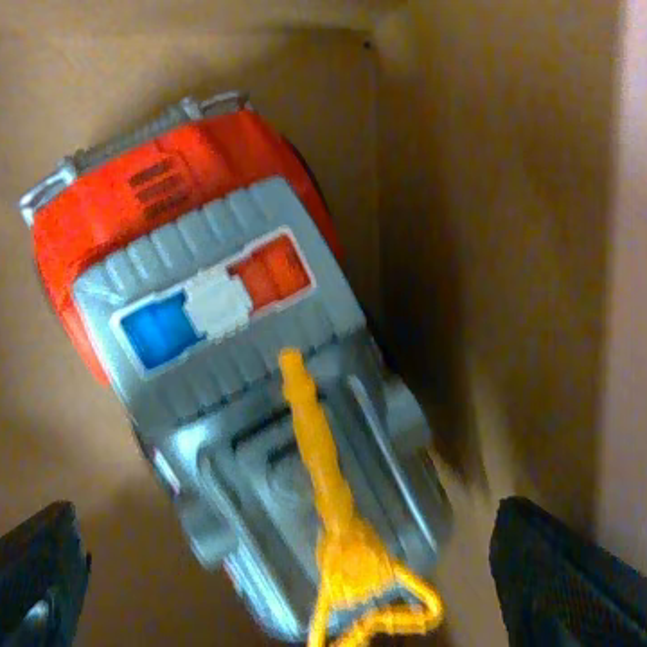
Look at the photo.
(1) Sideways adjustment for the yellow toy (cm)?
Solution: right by 1.1 cm
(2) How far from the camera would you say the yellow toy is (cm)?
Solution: around 9.2 cm
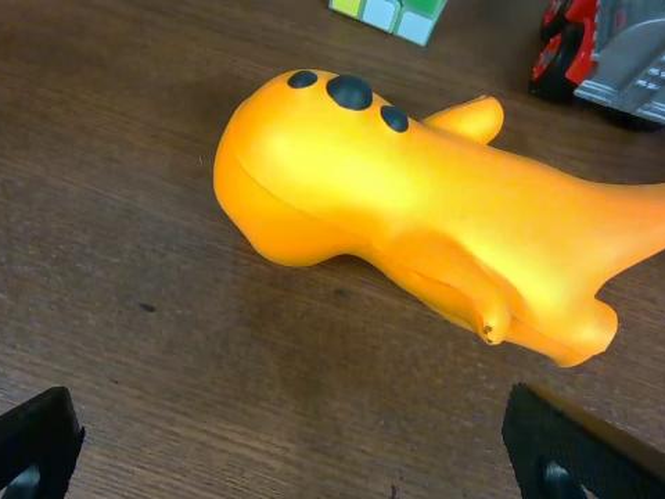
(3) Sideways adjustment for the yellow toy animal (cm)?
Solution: right by 5.9 cm
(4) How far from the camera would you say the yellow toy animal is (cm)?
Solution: around 12.8 cm
